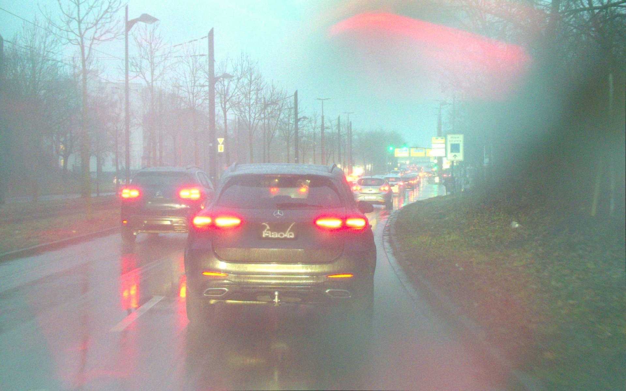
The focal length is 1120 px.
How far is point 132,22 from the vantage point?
30.8 meters

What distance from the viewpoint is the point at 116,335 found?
9.97m

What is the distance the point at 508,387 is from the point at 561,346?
0.95 m

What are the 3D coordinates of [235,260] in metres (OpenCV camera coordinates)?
(-0.68, 0.61, 10.03)

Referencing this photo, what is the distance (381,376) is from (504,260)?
6.41 m

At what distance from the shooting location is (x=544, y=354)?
8.52 metres

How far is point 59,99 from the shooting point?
6028cm

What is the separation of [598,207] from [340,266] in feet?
38.5

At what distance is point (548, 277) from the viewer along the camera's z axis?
45.0 ft

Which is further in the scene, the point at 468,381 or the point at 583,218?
the point at 583,218

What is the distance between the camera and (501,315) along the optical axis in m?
10.8

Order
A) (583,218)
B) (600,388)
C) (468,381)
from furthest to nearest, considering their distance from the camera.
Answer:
1. (583,218)
2. (468,381)
3. (600,388)

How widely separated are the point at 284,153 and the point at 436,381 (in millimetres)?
2412

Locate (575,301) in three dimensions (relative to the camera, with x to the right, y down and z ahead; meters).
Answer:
(2.63, 1.09, 11.10)

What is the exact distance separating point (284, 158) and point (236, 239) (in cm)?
84

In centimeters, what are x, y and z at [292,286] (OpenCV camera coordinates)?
(-16, 84, 996)

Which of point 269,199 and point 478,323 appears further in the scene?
point 478,323

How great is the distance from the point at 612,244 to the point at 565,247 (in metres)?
1.82

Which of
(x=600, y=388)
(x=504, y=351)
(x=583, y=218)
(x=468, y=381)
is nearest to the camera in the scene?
(x=600, y=388)

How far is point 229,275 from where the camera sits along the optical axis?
10.00 metres

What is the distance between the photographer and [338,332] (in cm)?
998

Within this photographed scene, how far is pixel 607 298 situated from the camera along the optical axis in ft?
35.7

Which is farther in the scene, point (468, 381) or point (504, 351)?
point (468, 381)
